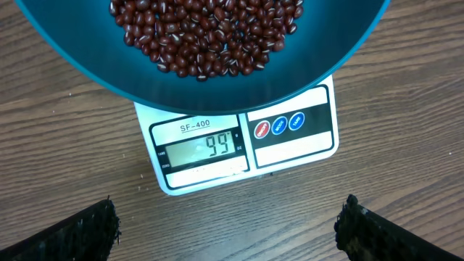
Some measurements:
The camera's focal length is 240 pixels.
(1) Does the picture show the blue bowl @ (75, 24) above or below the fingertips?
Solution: above
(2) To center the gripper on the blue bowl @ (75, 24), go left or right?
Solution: left
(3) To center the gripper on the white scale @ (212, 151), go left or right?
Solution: left
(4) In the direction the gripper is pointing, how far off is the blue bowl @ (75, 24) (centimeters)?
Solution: 5.2
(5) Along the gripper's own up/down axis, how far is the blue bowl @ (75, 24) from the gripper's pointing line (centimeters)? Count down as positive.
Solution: -6.9
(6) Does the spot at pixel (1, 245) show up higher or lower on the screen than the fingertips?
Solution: lower
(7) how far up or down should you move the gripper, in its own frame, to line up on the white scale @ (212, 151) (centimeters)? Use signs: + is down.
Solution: 2.4
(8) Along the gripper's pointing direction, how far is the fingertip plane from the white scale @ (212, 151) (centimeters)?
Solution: 9.0
